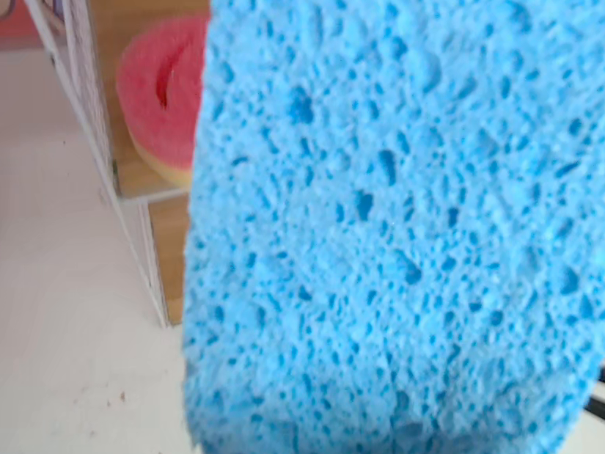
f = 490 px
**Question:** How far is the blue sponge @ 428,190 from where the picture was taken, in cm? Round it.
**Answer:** 7 cm

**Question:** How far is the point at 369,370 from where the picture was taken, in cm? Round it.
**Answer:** 8 cm

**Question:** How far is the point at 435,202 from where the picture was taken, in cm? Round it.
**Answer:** 7 cm

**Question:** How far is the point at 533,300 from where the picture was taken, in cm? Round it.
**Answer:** 7 cm

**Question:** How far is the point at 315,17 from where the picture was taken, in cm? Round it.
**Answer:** 7 cm

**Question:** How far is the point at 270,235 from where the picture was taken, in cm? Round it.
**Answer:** 8 cm

